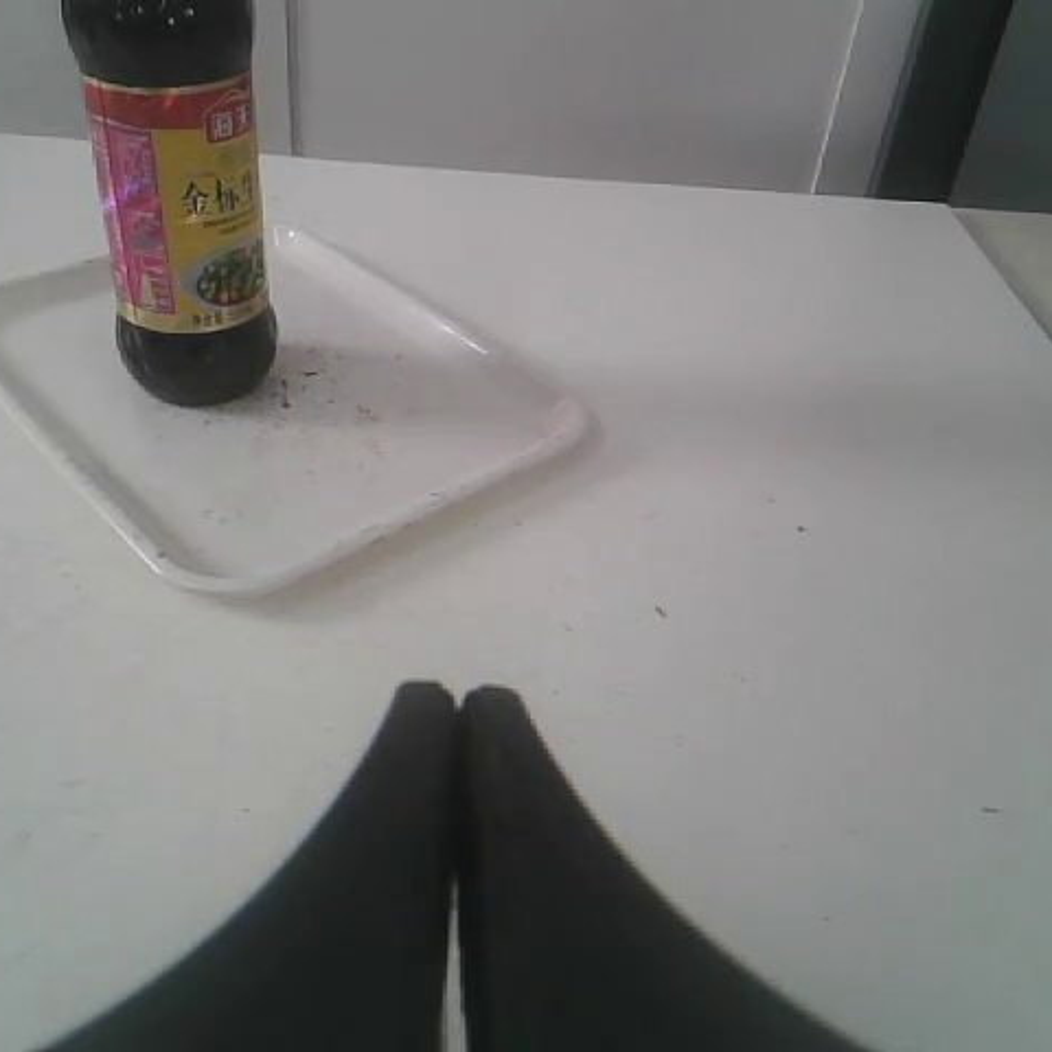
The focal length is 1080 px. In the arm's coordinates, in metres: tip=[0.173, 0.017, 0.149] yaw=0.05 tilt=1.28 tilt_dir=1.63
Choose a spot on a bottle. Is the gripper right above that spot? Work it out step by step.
Bottle: pixel (183, 218)
Where the gripper would land: below the picture
Offset right in the picture ≈ -0.100 m
Offset up in the picture ≈ 0.300 m
Picture right, in the arm's axes = (cos(yaw), sin(yaw)) = (cos(0.05), sin(0.05)) = (0.999, 0.050)
Picture up, in the arm's axes = (-sin(yaw), cos(yaw)) = (-0.050, 0.999)
Move = offset right · picture right + offset up · picture up = -0.100 · (0.999, 0.050) + 0.300 · (-0.050, 0.999) = (-0.115, 0.295) m
Goal = tip + move = (0.173, 0.017) + (-0.115, 0.295) = (0.058, 0.312) m
Distance to move = √((-0.115)² + 0.295²) = 0.317 m
Lined up (within 0.02 m)? 0.317 ≥ 0.02, so no
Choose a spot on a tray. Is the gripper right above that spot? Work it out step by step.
Tray: pixel (397, 461)
Where the gripper would land: below the picture
Offset right in the picture ≈ -0.022 m
Offset up in the picture ≈ 0.271 m
Picture right, in the arm's axes = (cos(yaw), sin(yaw)) = (cos(0.05), sin(0.05)) = (0.999, 0.050)
Picture up, in the arm's axes = (-sin(yaw), cos(yaw)) = (-0.050, 0.999)
Move = offset right · picture right + offset up · picture up = -0.022 · (0.999, 0.050) + 0.271 · (-0.050, 0.999) = (-0.036, 0.270) m
Goal = tip + move = (0.173, 0.017) + (-0.036, 0.270) = (0.137, 0.287) m
Distance to move = √((-0.036)² + 0.270²) = 0.272 m
Lined up (within 0.02 m)? 0.272 ≥ 0.02, so no
